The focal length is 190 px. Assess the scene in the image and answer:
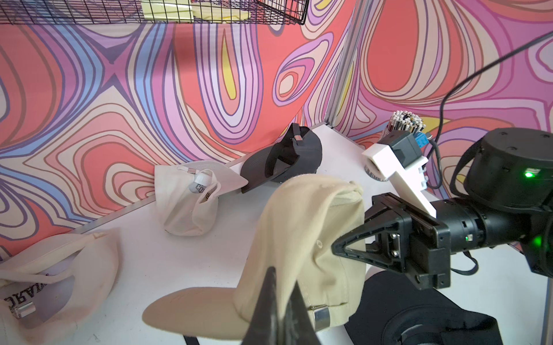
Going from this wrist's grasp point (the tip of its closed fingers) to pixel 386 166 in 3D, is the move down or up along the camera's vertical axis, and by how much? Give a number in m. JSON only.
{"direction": "up", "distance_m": 0.054}

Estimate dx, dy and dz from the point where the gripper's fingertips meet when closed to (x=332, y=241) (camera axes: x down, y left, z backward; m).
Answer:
(0.029, -0.064, -0.133)

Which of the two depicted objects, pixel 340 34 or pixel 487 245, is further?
pixel 340 34

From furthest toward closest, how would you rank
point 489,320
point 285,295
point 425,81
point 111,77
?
1. point 425,81
2. point 111,77
3. point 489,320
4. point 285,295

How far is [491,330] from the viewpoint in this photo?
277mm

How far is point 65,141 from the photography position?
35.3cm

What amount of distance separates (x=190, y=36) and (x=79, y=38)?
0.563 ft

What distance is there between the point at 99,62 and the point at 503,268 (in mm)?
928

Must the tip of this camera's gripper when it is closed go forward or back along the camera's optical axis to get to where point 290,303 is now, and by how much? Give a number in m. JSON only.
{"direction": "back", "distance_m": 0.025}

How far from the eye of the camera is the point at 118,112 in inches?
15.00

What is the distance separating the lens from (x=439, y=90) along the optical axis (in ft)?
1.807

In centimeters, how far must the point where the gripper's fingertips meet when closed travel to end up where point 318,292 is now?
15.8

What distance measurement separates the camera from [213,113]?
0.514m

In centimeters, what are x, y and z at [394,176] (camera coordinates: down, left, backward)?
(0.8, -12.7, -21.0)

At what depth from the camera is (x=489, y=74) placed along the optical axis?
467mm

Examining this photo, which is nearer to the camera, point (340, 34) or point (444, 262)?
point (444, 262)

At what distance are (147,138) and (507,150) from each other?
1.877ft

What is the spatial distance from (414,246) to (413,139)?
0.106 m

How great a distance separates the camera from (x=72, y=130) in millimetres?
352

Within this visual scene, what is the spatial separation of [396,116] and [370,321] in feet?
1.470

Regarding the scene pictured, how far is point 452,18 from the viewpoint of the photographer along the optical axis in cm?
48.2

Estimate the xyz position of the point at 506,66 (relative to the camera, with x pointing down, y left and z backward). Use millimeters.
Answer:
(-223, -526, -443)

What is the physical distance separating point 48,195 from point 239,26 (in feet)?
1.671

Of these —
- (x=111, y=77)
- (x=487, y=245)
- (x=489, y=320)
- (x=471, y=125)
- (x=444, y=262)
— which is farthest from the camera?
(x=471, y=125)

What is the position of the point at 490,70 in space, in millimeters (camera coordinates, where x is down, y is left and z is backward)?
(-222, -512, -463)

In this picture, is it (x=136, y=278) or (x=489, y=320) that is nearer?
(x=489, y=320)

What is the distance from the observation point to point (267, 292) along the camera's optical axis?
77 millimetres
